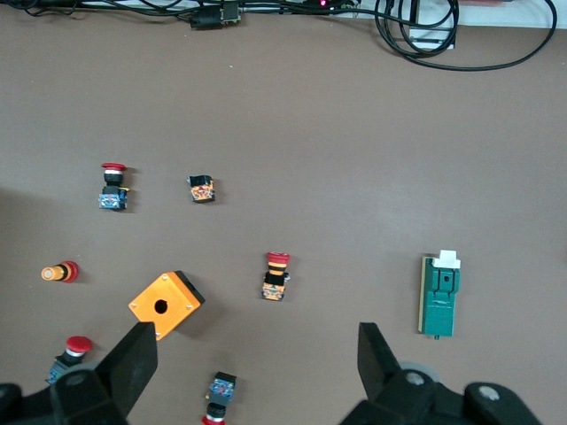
Across, is the green load switch bigger than 0.03 m?
Answer:
yes
Find the distance between the red-capped button near [80, 344] and the camera. In m, please. Just the number.
Answer:
0.567
Along its longest axis, how long is the green load switch? In m, please. Just the number.
Answer:
0.138
How far does the red-capped button near [80, 344] sit from the green load switch near [439, 272]? In m, please. Just the number.
Answer:
0.592
What's the distance from my viewpoint to the green load switch? In m, please. Just the number.
Answer:
0.517
